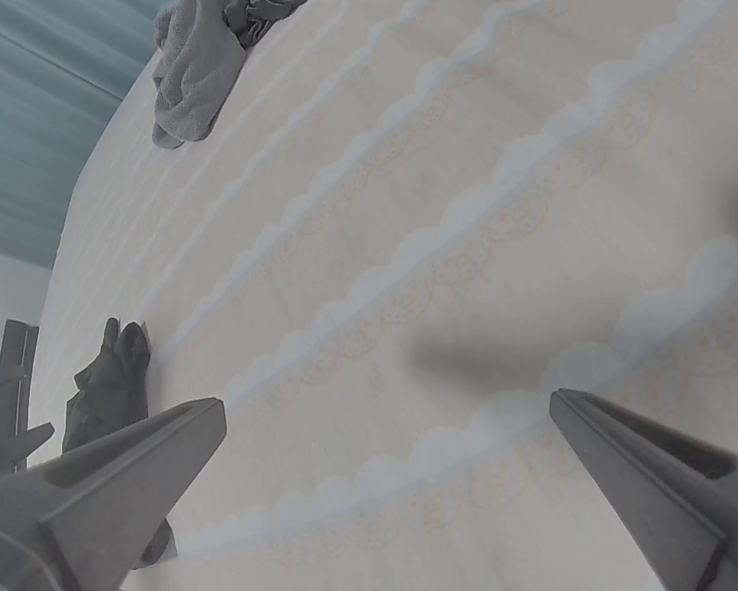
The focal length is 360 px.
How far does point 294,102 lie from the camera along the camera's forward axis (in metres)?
0.24

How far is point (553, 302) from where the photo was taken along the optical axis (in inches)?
4.49

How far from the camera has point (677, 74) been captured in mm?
89

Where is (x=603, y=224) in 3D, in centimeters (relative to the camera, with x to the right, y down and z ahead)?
(8.0, -2.2, 10.6)

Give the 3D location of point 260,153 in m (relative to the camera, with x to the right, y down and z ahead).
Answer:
(-0.085, -0.107, 0.255)

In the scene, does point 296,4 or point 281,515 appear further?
point 296,4

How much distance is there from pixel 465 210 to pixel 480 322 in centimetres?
4.6

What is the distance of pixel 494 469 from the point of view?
117mm

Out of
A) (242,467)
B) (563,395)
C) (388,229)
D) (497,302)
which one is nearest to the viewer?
(563,395)

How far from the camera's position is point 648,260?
96 millimetres

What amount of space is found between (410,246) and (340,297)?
44 mm

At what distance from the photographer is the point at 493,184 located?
0.441ft

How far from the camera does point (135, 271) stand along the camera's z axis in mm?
383

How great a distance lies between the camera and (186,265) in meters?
0.29

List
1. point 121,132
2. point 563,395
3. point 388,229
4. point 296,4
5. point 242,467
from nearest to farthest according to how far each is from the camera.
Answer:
point 563,395, point 388,229, point 242,467, point 296,4, point 121,132

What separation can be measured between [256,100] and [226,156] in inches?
2.31

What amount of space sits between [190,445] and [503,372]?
0.323 feet

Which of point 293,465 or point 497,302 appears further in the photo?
point 293,465

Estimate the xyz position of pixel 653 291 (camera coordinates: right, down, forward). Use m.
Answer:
(0.089, 0.002, 0.094)

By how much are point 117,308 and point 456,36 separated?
0.47 m

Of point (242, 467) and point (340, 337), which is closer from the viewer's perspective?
point (340, 337)

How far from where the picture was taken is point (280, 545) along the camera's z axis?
168 mm

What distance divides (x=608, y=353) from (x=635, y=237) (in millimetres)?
39
